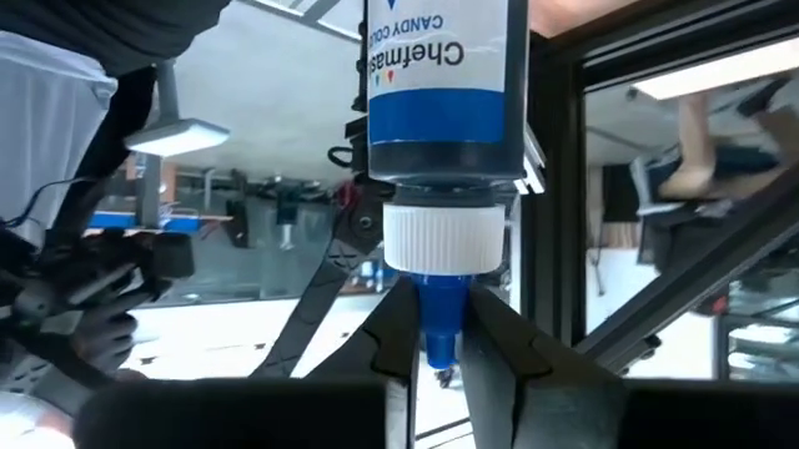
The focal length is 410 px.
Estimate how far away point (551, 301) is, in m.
0.284
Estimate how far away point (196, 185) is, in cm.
446.0
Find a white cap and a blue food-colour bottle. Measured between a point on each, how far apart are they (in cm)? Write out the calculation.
White cap: pixel (442, 241), depth ~ 8.7 cm
Blue food-colour bottle: pixel (447, 45), depth ~ 7.9 cm
Offset in the image plane ~ 3.8 cm
Depth offset = 8.7 - 7.9 = 0.8 cm
Distance = sqrt(offset in the image plane**2 + depth offset**2) = sqrt(3.8**2 + 0.8**2) = 3.9 cm
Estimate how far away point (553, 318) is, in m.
0.283
